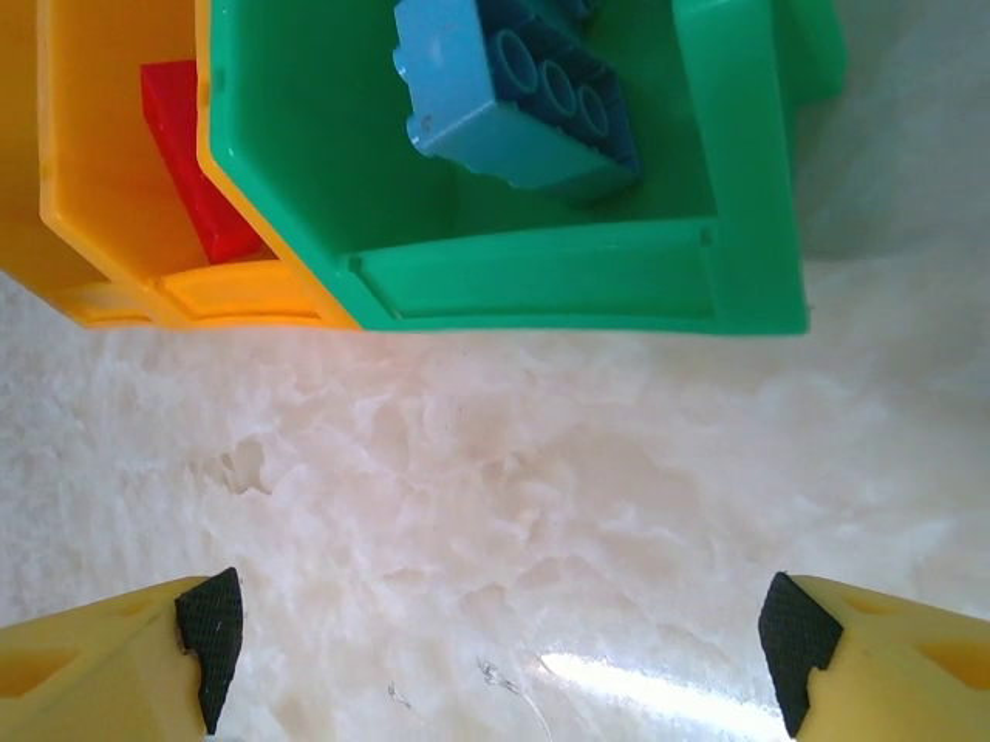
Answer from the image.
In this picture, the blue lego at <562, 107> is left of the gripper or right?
Right
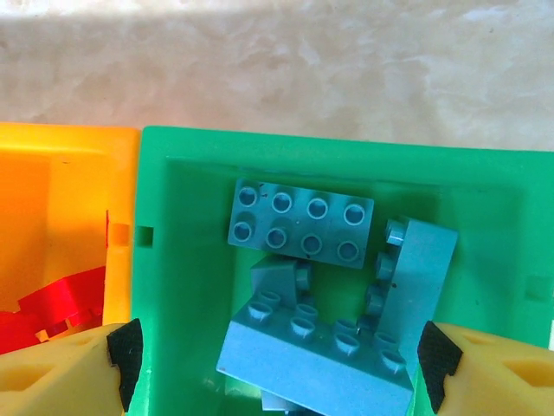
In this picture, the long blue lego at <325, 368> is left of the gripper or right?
Right
